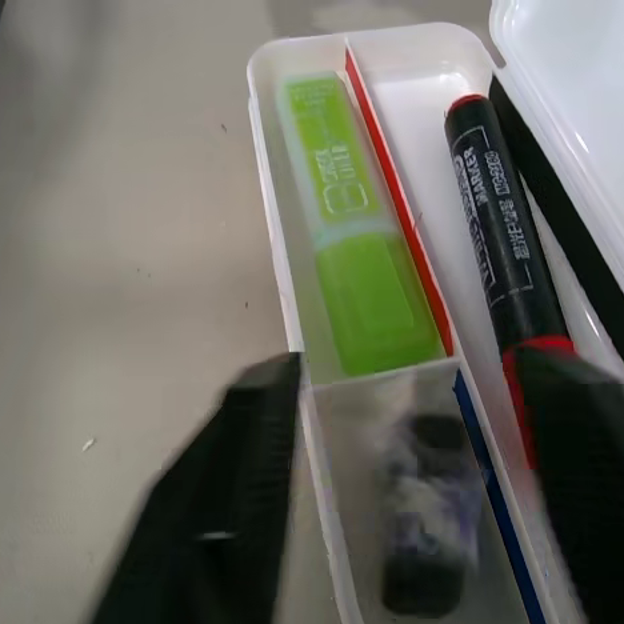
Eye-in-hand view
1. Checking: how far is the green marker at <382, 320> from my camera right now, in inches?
5.3
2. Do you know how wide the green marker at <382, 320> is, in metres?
0.025
